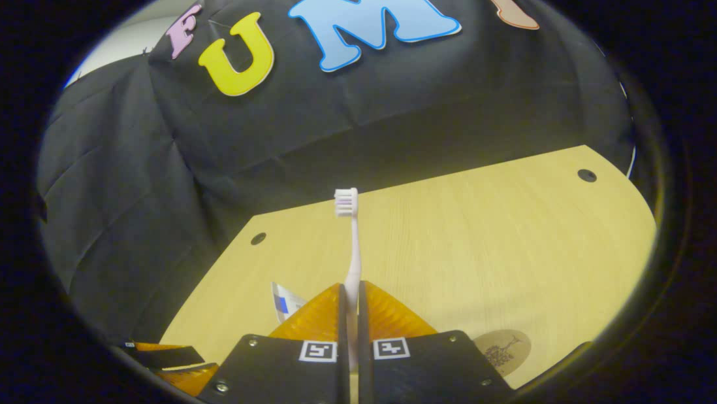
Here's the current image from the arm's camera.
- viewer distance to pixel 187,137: 25.6 in.
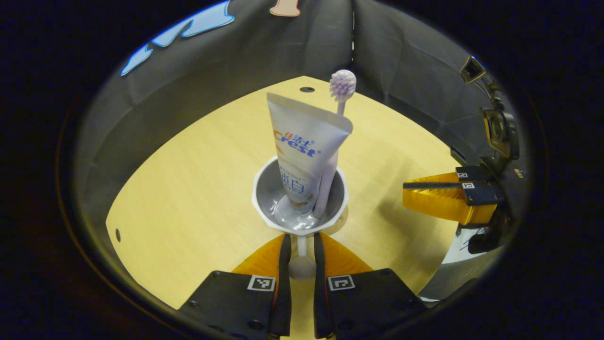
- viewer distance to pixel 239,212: 9.2 in.
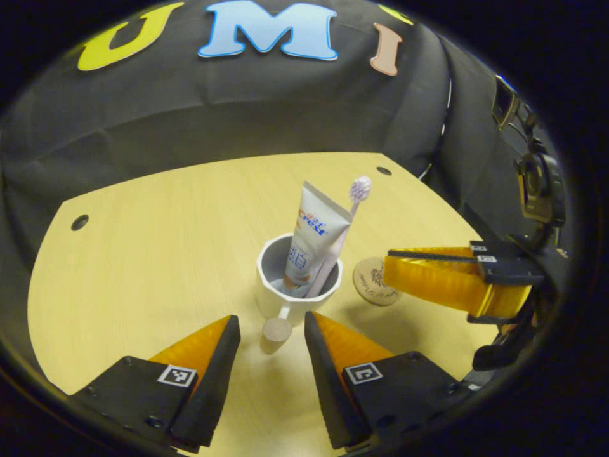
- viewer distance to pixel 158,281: 9.1 in.
